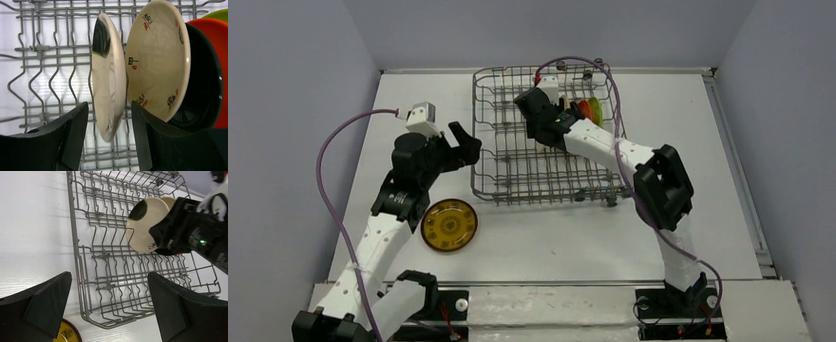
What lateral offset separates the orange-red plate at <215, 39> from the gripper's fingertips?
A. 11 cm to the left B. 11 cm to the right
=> B.
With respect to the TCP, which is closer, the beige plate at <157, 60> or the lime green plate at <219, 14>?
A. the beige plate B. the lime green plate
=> A.
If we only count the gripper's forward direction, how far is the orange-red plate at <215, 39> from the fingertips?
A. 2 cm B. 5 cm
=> B.
